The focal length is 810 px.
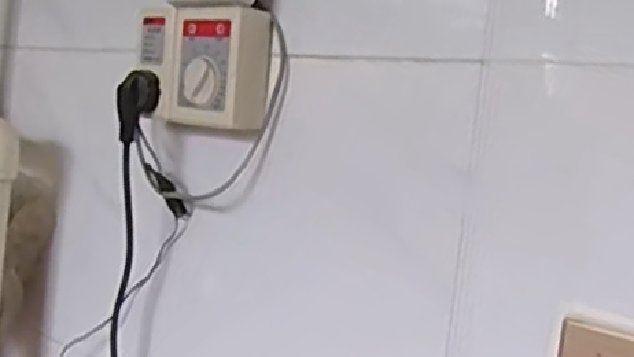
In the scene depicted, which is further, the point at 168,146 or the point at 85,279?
the point at 85,279

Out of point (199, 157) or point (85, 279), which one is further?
point (85, 279)

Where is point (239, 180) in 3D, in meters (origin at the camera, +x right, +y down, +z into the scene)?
(-0.062, 0.001, 0.640)

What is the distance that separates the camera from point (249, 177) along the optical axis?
0.64 meters

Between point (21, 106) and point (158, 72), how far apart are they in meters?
0.30

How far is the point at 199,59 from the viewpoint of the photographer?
62.8 centimetres

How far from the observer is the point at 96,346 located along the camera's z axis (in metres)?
0.79

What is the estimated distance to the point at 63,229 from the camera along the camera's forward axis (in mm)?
829

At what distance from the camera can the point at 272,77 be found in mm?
633

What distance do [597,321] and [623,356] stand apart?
0.084 feet

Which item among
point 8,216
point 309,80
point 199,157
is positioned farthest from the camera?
point 8,216

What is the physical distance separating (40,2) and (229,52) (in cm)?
37.1

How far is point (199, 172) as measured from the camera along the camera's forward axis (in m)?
0.70

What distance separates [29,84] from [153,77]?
0.947 ft

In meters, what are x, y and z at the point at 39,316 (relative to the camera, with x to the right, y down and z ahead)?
(-0.297, 0.147, 0.856)

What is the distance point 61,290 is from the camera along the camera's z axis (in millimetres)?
840

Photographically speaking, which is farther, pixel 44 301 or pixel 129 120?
pixel 44 301

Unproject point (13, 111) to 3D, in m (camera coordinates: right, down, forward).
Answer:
(-0.344, -0.075, 0.899)

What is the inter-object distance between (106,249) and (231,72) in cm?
30.0

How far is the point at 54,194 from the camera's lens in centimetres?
83.3

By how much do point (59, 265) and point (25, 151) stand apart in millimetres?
128

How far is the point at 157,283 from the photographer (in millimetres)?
721

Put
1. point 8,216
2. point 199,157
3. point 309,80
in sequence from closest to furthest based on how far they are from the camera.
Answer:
point 309,80 < point 199,157 < point 8,216
